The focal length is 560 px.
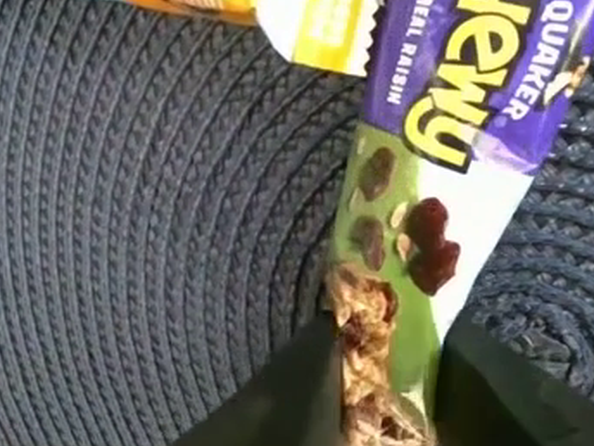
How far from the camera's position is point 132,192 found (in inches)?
4.92

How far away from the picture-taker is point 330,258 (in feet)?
0.303

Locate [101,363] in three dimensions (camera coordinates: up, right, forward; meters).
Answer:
(-0.036, -0.049, 0.143)

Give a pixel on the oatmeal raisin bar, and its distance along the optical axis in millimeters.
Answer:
(432,165), 78 millimeters

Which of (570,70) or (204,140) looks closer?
(570,70)

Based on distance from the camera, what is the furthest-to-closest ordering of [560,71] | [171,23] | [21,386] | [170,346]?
[21,386]
[170,346]
[171,23]
[560,71]

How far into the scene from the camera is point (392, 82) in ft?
0.257

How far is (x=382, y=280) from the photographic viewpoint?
85mm

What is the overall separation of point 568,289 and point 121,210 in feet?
0.312

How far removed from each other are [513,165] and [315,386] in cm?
4.1

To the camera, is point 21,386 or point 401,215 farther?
point 21,386

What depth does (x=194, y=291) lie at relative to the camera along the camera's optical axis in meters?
0.128

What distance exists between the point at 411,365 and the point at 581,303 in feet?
0.115

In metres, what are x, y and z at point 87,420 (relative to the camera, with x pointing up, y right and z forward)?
(-0.053, -0.056, 0.150)

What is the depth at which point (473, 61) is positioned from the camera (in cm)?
7.3

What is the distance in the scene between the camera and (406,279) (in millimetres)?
84

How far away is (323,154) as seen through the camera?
10.8 cm

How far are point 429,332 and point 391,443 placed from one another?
21 mm
